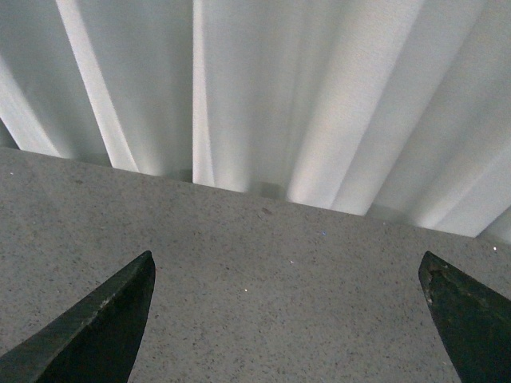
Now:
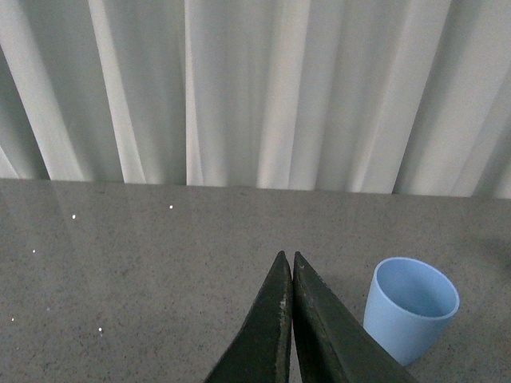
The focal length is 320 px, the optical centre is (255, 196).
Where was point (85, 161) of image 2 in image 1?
[59, 133]
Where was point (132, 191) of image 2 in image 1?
[119, 183]
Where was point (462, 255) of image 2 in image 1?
out of view
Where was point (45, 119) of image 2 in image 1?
out of view
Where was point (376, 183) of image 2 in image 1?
[459, 225]
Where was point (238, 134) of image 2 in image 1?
[270, 130]
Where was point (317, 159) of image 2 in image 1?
[381, 183]
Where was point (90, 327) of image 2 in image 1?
out of view
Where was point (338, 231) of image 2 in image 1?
[391, 308]
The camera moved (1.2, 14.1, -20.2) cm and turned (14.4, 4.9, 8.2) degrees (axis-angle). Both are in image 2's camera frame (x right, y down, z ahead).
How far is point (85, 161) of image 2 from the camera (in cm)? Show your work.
Match in image 1: (59, 133)
Lens distortion: small
Without the rotation = (59, 133) rotated by (-14.4, -4.9, -8.2) degrees = (19, 245)
Parallax in y = 245 - 161 = 84 px
Pixels from centre = 245 - 196 = 49 px
Depth = (focal length * move down - pixels from centre * move ahead) / parallax = (320 * 14.1 - 49 * (-20.2)) / 84 = (4512 - (-989.8)) / 84 = 5501.8 / 84 = 65.5 cm
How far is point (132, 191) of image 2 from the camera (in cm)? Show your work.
Match in image 1: (119, 183)
Lens distortion: small
Without the rotation = (119, 183) rotated by (-14.4, -4.9, -8.2) degrees = (86, 289)
Parallax in y = 289 - 191 = 98 px
Pixels from centre = 289 - 196 = 93 px
Depth = (focal length * move down - pixels from centre * move ahead) / parallax = (320 * 14.1 - 93 * (-20.2)) / 98 = (4512 - (-1878.6)) / 98 = 6390.6 / 98 = 65.2 cm
